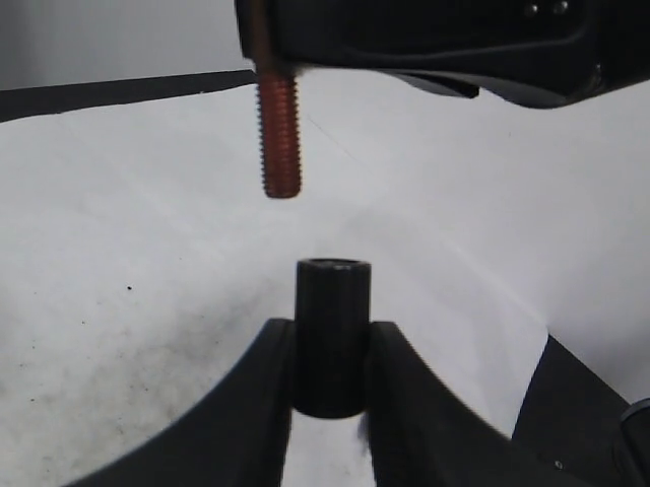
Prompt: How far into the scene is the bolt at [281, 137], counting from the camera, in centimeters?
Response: 11.3

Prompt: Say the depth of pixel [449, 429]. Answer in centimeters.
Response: 7.3

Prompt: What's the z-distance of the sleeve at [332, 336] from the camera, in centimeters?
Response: 11.0

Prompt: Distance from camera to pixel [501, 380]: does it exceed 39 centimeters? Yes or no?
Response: Yes.

